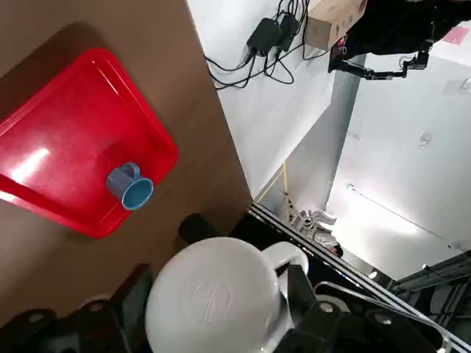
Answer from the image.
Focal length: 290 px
Would the NumPy slice img[:, img.shape[1] // 2:] include the blue cup seen at <133, 189>? -> No
In a camera coordinate system whose z axis points into the scene, would the white cup seen at <216, 301> sit at a higher z than the blue cup seen at <133, 189>? -> No
Mirror this picture across its vertical midline: is the blue cup seen at <133, 189> now left or right of centre? -> Right
In a depth map coloured red for near and blue for far, would the white cup seen at <216, 301> be redder than the blue cup seen at <133, 189>? -> Yes
